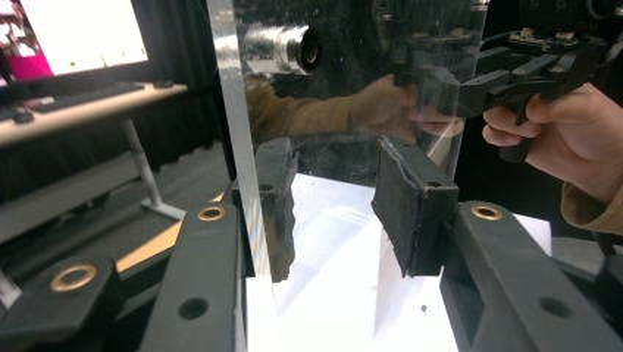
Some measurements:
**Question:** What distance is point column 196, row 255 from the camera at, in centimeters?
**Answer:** 6.7

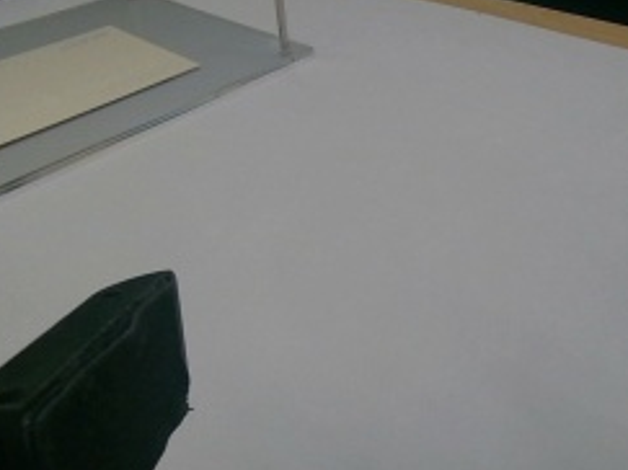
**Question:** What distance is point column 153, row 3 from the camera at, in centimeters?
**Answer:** 53.9

